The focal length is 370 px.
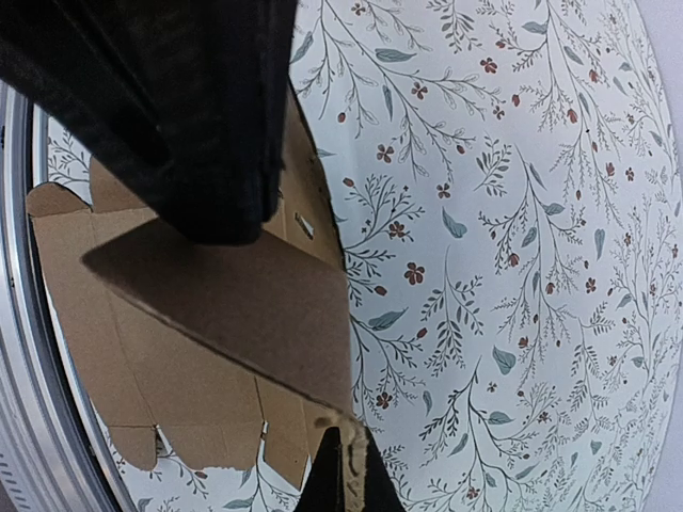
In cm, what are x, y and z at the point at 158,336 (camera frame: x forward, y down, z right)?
(20.3, 5.2, -11.5)

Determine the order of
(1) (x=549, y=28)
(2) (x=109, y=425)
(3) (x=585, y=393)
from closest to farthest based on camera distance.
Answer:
(2) (x=109, y=425), (1) (x=549, y=28), (3) (x=585, y=393)

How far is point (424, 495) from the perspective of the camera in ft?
0.950

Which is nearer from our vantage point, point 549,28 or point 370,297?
point 370,297

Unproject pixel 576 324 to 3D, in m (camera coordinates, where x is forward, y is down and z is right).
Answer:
(0.309, 0.071, 0.234)

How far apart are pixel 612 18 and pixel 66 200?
0.592 m

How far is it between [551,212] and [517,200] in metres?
0.042

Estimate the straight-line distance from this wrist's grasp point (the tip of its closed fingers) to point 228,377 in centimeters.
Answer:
14.2

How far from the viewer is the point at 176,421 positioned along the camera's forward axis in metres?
0.226

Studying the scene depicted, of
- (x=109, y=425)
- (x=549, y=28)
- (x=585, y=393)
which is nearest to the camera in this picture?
(x=109, y=425)

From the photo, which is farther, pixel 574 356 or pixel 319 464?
pixel 574 356

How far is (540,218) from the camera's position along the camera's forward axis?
0.962 ft

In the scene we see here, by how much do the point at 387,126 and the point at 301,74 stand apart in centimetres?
7.7

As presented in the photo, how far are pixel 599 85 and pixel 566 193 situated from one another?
0.148 metres

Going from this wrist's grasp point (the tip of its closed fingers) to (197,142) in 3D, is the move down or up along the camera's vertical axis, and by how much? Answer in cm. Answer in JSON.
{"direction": "up", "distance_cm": 6.6}

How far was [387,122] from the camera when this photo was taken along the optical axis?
0.866 feet

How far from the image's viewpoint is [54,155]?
217 mm

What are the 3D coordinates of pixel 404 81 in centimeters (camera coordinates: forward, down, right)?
(26.5, -13.7, 4.9)

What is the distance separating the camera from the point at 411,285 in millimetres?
274

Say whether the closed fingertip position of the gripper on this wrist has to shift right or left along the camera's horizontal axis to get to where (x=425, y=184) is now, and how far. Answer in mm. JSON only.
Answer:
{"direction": "right", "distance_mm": 62}

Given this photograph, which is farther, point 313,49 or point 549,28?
point 549,28

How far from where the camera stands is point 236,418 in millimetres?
228

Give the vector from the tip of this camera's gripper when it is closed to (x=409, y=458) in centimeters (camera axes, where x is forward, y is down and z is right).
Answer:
(19.0, 12.8, 5.7)

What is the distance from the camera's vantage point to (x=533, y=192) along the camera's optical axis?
29.1cm

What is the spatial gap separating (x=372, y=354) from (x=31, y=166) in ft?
1.041

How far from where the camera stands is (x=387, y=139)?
26.5cm

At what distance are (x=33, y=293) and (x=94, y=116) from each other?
29.2 centimetres
